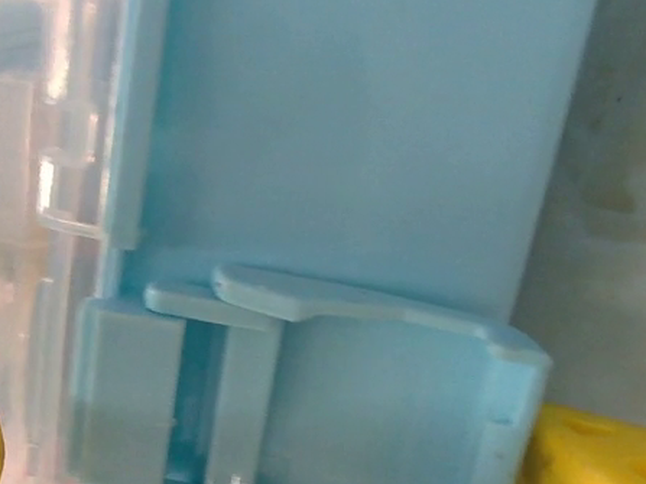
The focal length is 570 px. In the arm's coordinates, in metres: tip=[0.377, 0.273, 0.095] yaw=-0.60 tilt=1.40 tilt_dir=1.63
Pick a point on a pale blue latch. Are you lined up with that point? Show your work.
Pale blue latch: at (317, 396)
Going straight down, the gripper lands at: (248, 428)
Error right in the image ≈ 0.016 m
Error up in the image ≈ 0.004 m
Image right, in the arm's axes = (cos(yaw), sin(yaw)) = (cos(-0.60), sin(-0.60)) = (0.825, -0.565)
Image up, in the arm's axes = (-sin(yaw), cos(yaw)) = (0.565, 0.825)
Move = error right × image right + error up × image up = 0.016 × (0.825, -0.565) + 0.004 × (0.565, 0.825) = (0.015, -0.006) m
Target = tip + move = (0.377, 0.273) + (0.015, -0.006) = (0.392, 0.267) m
Length of the move = √(0.015² + (-0.006)²) = 0.016 m
Lined up (within 0.02 m)? 0.016 < 0.02, so yes
